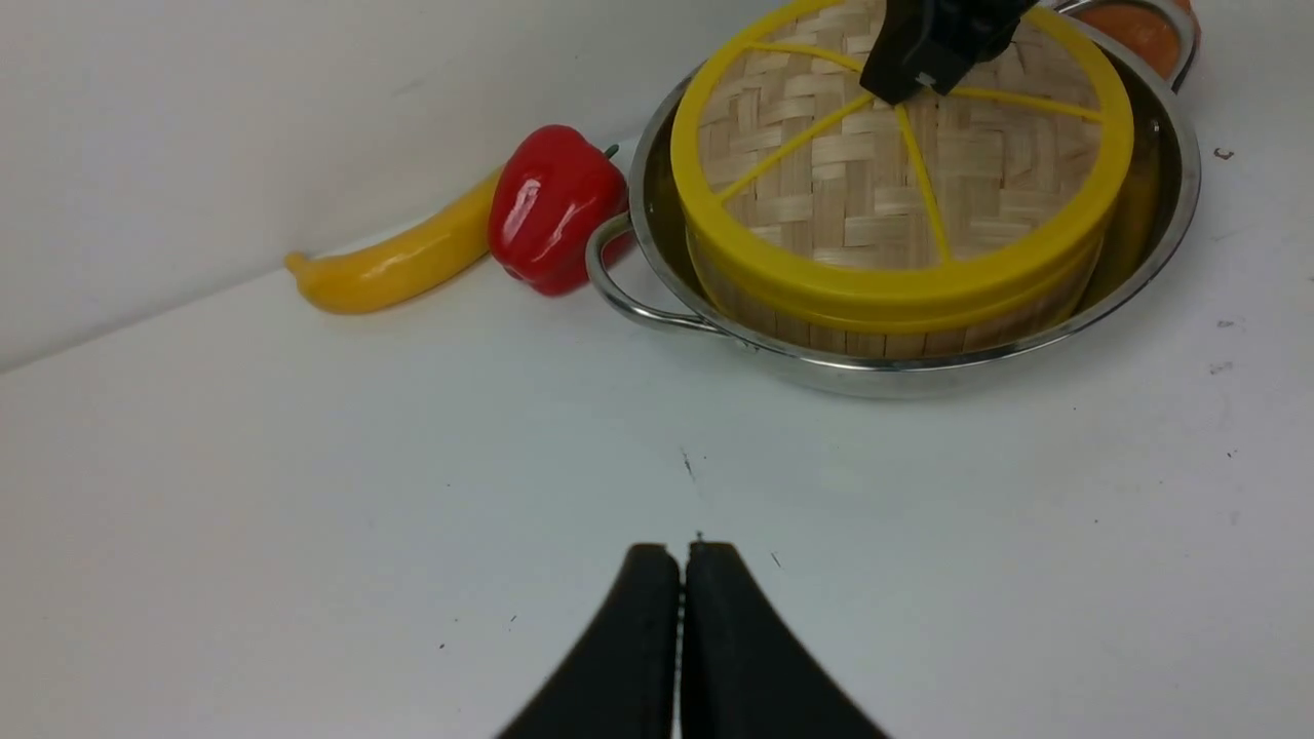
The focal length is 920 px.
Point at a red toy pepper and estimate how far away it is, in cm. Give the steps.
Location: (554, 205)
Endpoints: (517, 278), (589, 142)
Apparent span = √((589 - 517)² + (278 - 142)²) = 154 px
Actual span ≈ 8.7 cm
Depth = focal length · actual span / apparent span = 920 · 8.7 / 154 = 52.0 cm
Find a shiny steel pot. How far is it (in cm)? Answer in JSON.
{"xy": [1169, 221], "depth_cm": 41.5}
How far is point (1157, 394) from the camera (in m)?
0.452
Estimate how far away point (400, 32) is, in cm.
52.1
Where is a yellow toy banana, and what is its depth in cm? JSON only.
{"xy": [389, 267], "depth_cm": 55.3}
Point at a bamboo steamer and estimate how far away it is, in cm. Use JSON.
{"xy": [903, 333], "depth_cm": 41.7}
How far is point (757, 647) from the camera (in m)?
0.089
